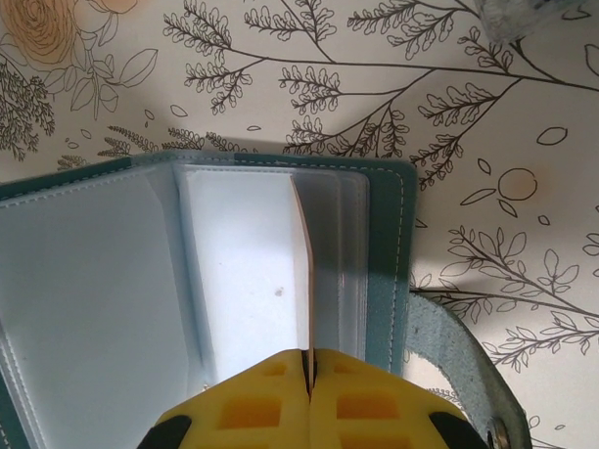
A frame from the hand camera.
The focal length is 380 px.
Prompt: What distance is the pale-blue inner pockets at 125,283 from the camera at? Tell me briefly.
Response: About 121 mm.

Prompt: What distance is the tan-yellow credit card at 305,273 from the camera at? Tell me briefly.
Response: About 123 mm.

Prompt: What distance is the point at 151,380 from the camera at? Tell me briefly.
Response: About 134 mm.

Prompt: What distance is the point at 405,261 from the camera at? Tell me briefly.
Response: About 116 mm.

